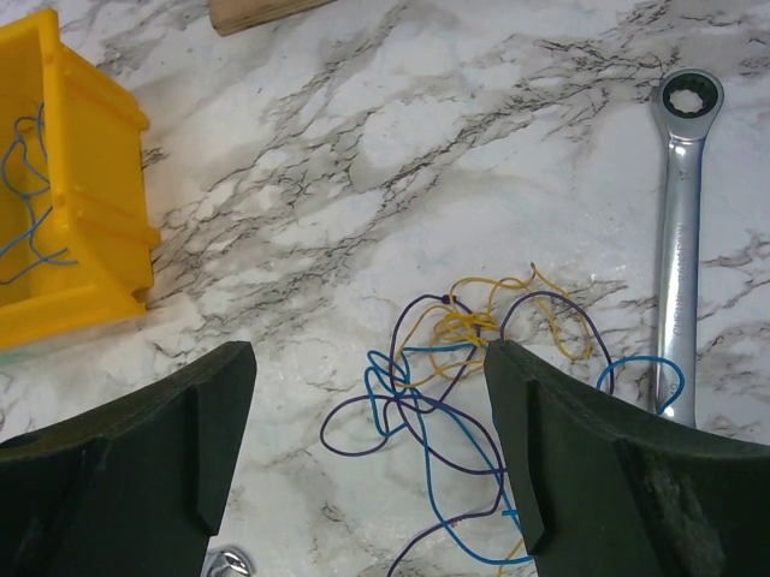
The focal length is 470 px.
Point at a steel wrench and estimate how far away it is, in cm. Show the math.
Pixel: (682, 230)
Endpoints: (660, 405), (690, 68)
Apparent size = sqrt((690 - 660)^2 + (405 - 68)^2) = 338 px
Physical size: about 17.8 cm
Distance = focal length * physical size / apparent size = 470 * 17.8 / 338 = 24.8 cm
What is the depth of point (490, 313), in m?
0.262
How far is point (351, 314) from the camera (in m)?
0.281
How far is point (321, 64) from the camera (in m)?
0.314
